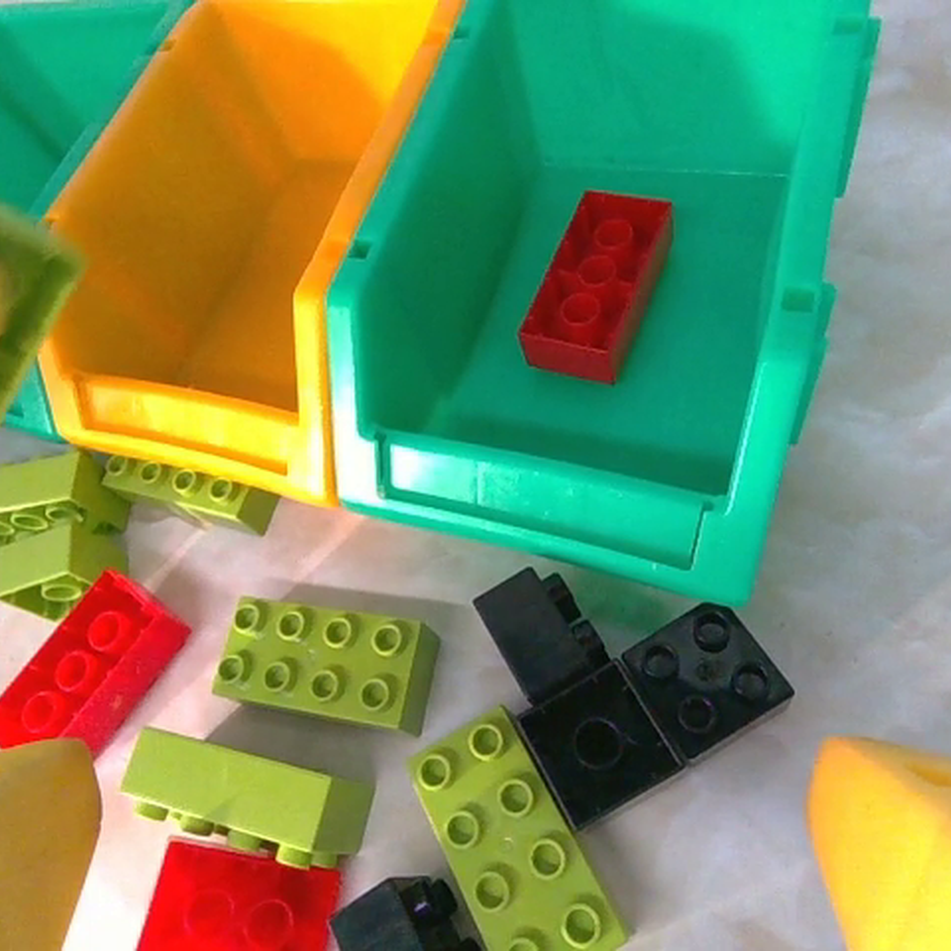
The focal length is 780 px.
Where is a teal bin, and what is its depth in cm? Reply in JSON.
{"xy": [716, 107], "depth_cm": 26.4}
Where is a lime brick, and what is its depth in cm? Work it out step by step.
Pixel: (531, 890)
Edge pixels: (458, 882), (565, 823)
Span in the image = sqrt((565 - 458)^2 + (882 - 823)^2) = 122 px
Real span ≈ 3.1 cm
Depth = focal length * real span / span in the image = 780 * 3.1 / 122 = 19.8 cm
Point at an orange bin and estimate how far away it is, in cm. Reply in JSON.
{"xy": [214, 207], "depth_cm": 31.9}
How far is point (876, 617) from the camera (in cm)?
21.3
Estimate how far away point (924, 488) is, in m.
0.223
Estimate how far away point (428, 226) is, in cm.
23.3
